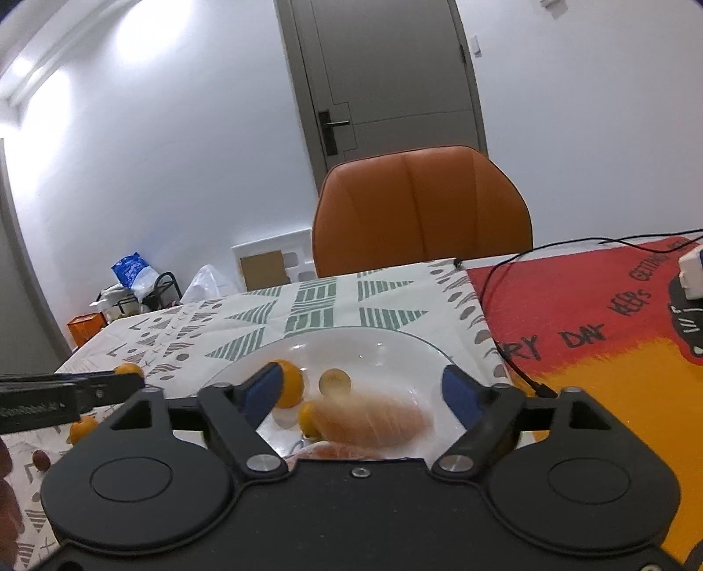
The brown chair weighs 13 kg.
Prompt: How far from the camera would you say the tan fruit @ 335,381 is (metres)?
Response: 0.238 m

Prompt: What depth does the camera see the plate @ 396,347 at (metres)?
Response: 0.248 m

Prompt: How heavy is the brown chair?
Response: The brown chair weighs 13 kg.

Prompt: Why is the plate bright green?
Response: It isn't green; the plate is white.

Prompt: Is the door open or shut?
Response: It's shut.

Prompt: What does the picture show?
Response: A black gripper reaches over a white plate holding small round fruit-like items, on a table with a patterned cloth and a brown chair behind it.

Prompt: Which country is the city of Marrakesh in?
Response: Morocco

